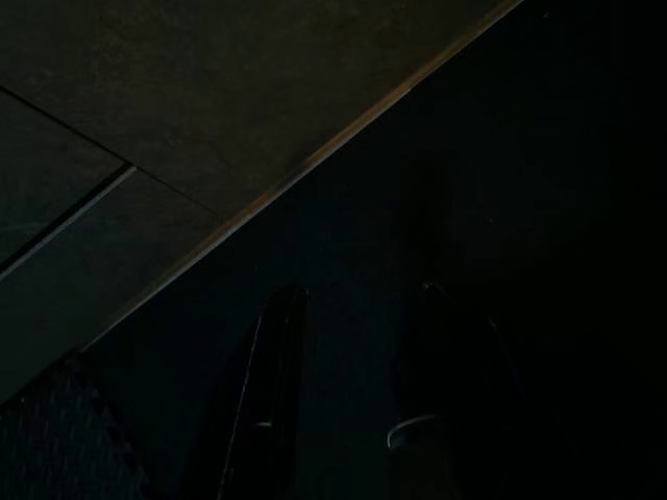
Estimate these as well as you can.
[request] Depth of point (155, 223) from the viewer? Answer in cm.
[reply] Around 53.5 centimeters.
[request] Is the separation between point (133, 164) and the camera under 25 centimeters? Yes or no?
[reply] No.
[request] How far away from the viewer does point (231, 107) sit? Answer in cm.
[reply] 44.8 centimeters from the camera.
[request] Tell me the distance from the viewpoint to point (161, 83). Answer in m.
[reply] That's 0.365 meters.
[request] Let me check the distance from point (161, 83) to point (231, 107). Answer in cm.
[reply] Somewhere around 9.3 centimeters.
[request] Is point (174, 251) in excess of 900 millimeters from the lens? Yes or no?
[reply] No.
